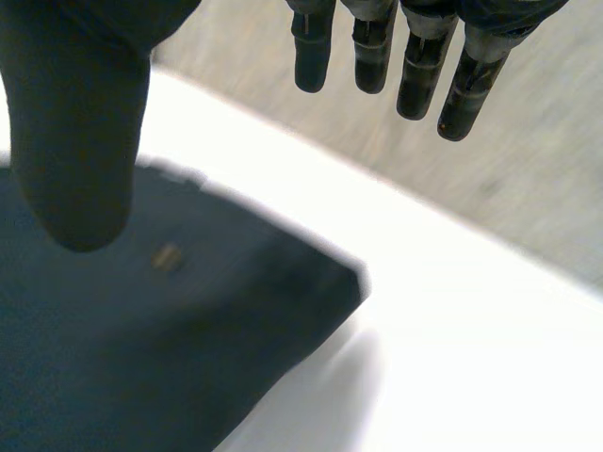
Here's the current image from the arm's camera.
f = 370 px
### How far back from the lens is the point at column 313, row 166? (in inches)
24 inches

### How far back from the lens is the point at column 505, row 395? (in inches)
11 inches

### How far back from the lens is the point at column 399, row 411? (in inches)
9 inches

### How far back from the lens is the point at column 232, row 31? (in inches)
29 inches

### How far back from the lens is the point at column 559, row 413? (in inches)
11 inches

